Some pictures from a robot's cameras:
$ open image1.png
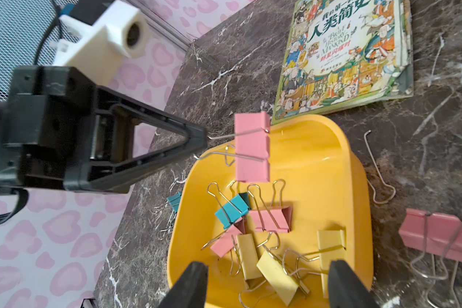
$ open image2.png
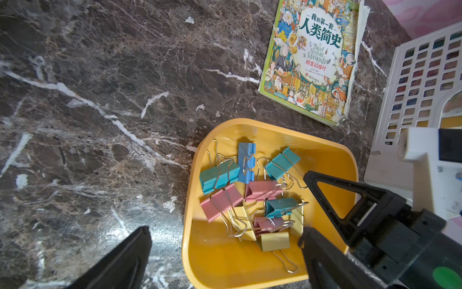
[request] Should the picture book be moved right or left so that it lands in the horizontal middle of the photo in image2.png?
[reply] left
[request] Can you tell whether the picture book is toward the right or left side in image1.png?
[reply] right
